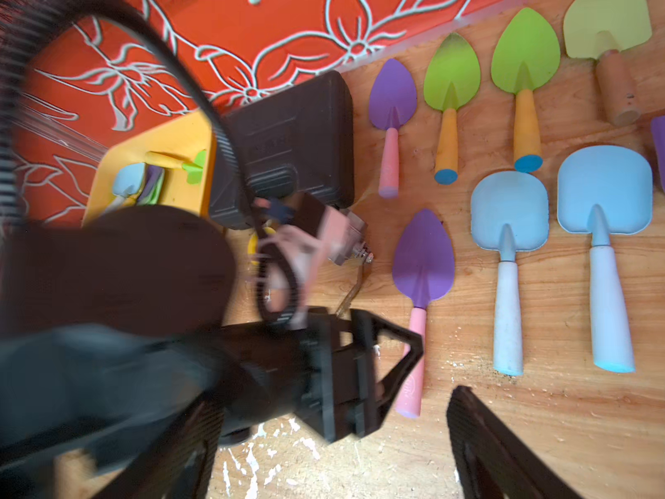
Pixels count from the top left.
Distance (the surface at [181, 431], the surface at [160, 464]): 9 millimeters
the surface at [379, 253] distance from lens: 372 millimeters
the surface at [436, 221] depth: 341 millimeters
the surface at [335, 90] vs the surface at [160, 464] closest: The surface at [160, 464]
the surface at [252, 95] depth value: 592 millimeters
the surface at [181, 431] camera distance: 75 millimeters
